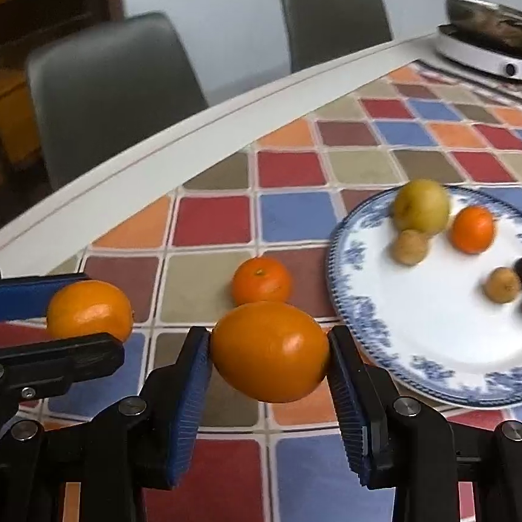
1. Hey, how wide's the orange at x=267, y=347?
3.4 cm
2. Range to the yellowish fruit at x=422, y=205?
27.2 cm
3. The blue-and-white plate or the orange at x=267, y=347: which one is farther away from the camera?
the blue-and-white plate
